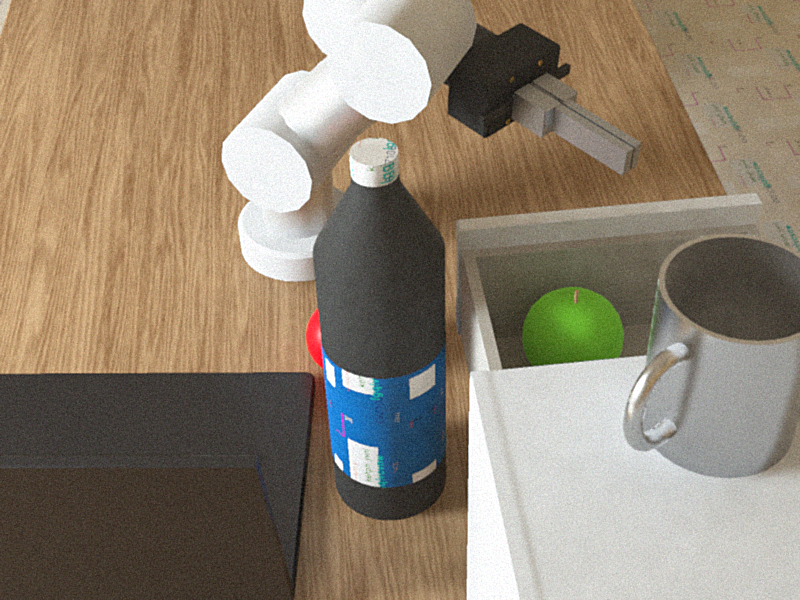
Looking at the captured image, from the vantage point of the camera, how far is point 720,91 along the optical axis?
246.3 centimetres

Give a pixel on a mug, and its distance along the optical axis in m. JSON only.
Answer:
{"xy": [716, 377], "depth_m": 0.603}

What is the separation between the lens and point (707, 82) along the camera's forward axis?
2.489m

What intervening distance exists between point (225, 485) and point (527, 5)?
0.959m

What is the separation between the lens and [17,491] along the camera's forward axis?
0.731 m

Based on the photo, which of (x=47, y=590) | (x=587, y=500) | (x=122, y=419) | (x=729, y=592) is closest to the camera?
(x=729, y=592)

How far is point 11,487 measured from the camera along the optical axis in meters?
0.727

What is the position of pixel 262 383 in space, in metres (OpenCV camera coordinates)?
(-0.116, 0.070, 1.024)

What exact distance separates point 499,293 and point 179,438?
298 mm

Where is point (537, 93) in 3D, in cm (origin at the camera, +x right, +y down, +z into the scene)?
(11.2, -16.8, 99.3)

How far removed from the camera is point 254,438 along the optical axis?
97.9 cm

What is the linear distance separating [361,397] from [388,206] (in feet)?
0.494

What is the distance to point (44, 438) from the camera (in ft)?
3.233

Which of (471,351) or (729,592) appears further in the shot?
(471,351)

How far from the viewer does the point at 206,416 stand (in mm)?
998

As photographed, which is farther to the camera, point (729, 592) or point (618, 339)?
point (618, 339)

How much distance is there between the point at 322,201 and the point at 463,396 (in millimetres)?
230

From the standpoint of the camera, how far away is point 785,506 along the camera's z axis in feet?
2.081
